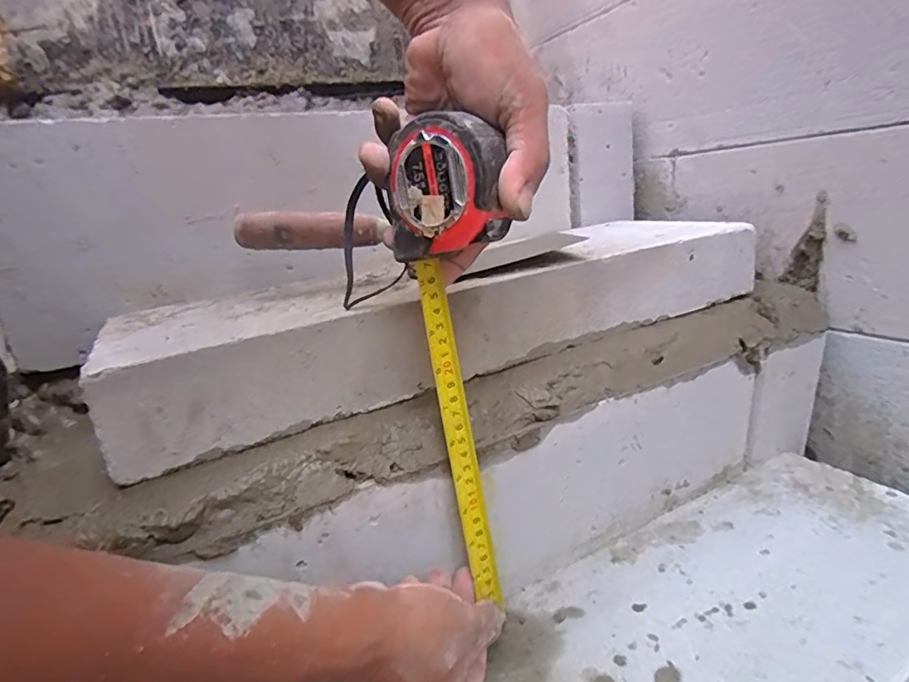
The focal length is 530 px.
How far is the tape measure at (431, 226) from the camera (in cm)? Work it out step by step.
Edges: (456, 112), (478, 600)
True size ≈ 31.5 cm
Size in pixels = √((478 - 456)² + (600 - 112)²) = 488 px
Depth = focal length · true size / size in pixels = 530 · 31.5 / 488 = 34.2 cm
